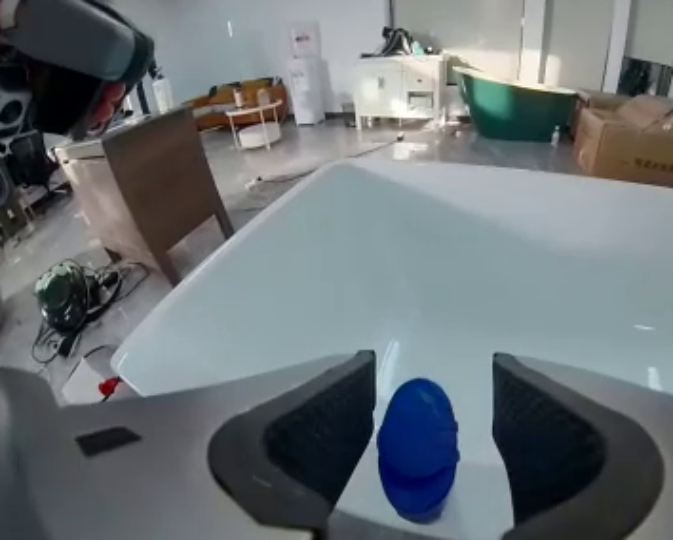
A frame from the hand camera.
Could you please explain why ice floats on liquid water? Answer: Ice floats because it is less dense than liquid water.
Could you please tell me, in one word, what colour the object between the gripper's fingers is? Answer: Blue
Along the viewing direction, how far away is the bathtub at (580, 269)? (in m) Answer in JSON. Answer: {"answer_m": 0.60}
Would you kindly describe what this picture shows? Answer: A gripper with two dark-padded fingers is positioned around a small rounded object over a large white basin, with furniture and other items in a bright room behind it.
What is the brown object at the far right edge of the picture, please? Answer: It is a cardboard box.
